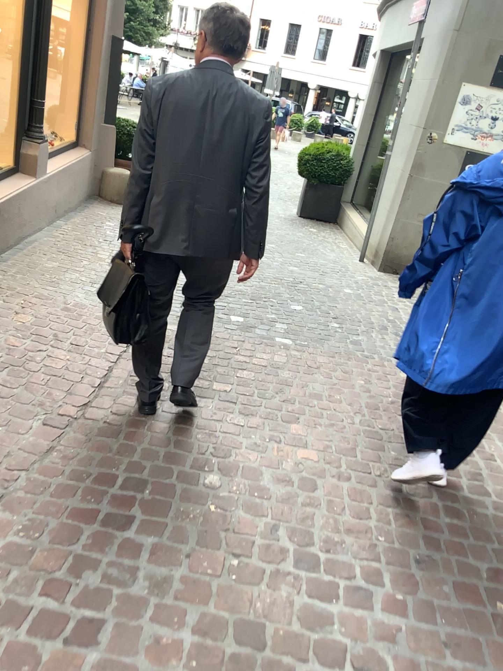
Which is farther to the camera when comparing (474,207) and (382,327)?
(382,327)

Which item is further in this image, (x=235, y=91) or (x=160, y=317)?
(x=160, y=317)

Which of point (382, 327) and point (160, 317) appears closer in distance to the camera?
point (160, 317)

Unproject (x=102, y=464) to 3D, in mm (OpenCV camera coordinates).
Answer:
(-566, 517, 2117)

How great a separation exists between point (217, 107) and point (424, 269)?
0.96m

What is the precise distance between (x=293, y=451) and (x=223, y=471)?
38 cm

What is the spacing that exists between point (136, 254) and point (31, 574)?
1195 millimetres

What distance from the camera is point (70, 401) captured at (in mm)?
2494

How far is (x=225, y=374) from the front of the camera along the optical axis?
3090 mm

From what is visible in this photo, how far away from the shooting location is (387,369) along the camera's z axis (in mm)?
3568

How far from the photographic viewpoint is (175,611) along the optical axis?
5.06ft

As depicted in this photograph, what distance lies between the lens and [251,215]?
7.07 feet

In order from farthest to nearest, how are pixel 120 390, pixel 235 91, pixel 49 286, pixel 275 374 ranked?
pixel 49 286 > pixel 275 374 > pixel 120 390 > pixel 235 91

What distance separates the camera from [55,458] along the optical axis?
2.09 meters

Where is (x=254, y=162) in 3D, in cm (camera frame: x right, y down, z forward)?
(1, -62, 207)

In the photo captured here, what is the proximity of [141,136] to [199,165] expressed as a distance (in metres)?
0.25

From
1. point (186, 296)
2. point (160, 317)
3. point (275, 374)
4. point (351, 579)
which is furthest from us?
point (275, 374)

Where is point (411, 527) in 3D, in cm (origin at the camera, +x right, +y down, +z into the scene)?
(60, 74, 207)

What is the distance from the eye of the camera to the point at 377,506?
2158 mm

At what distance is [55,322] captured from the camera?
321 centimetres

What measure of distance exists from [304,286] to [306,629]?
3.56 m

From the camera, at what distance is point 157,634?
1.46 meters

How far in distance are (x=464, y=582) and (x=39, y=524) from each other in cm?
140
